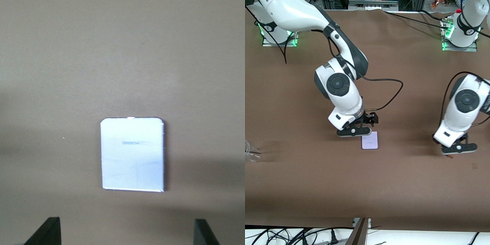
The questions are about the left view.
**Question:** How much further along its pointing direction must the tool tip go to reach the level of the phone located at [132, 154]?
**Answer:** Roughly 10.1 centimetres ahead of the tips.

